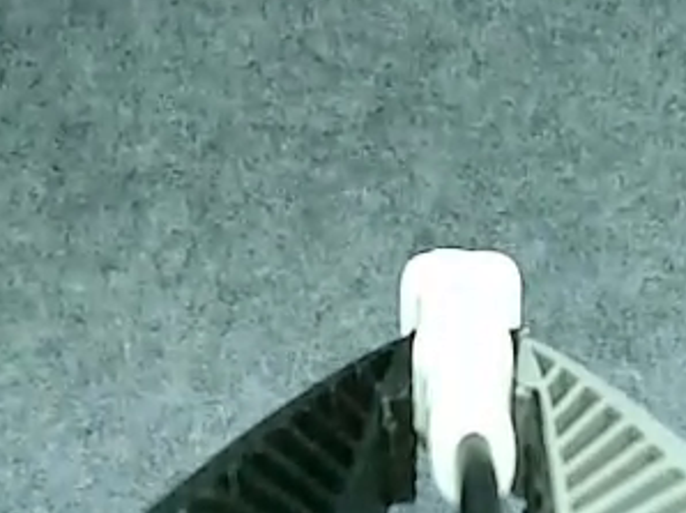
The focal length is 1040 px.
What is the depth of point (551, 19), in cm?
23.4
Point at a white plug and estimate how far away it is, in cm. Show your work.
Position in the image: (461, 330)
Opposite edges: (413, 376), (514, 376)
Size in pixels = 514 - 413 = 101 px
Physical size ≈ 1.2 cm
Depth = focal length * physical size / size in pixels = 1040 * 1.2 / 101 = 12.4 cm
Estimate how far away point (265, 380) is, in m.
0.232
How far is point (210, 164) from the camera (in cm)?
23.5
